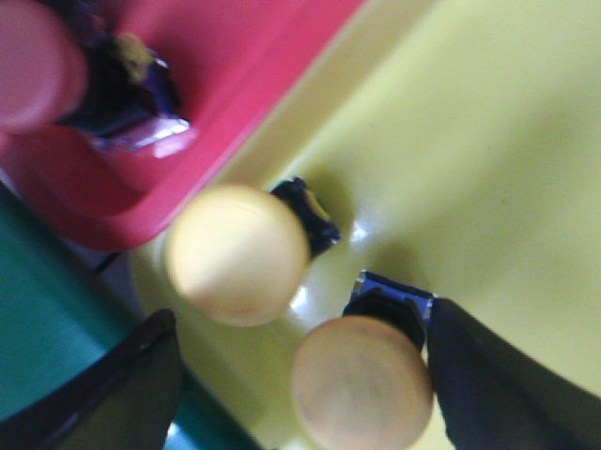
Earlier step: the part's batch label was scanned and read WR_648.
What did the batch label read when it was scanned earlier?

WR_648

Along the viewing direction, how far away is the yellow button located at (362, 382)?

It's 10.8 cm away.

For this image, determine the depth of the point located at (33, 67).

Looks like 13.1 cm.

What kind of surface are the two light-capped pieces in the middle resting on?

A smooth, pale yellow tray

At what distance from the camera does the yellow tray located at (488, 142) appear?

It's roughly 17.9 cm from the lens.

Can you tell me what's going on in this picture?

Two dark gripper fingers are around a small round-capped part, with a similar part beside it and red and green items nearby.

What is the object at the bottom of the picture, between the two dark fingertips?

It is a small part with a round, pale orange cap and a black base.

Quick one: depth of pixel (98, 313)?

I'd estimate 14.4 cm.

